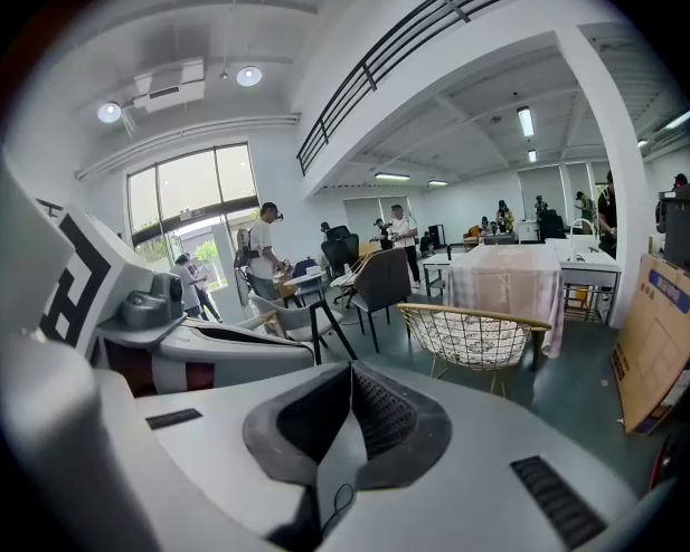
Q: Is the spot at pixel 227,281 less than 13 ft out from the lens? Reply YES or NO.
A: YES.
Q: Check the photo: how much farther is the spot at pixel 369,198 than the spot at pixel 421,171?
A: Around 4.2 ft deeper.
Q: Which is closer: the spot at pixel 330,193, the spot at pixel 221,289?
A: The spot at pixel 221,289 sits closer.
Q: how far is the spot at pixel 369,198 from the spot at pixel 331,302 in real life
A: They're about 13.0 ft apart.
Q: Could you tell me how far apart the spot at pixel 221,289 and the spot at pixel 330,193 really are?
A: 12.1 ft or so.
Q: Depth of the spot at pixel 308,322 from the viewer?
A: I'd estimate 3.4 ft.
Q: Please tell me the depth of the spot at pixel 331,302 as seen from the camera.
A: About 9.2 ft.
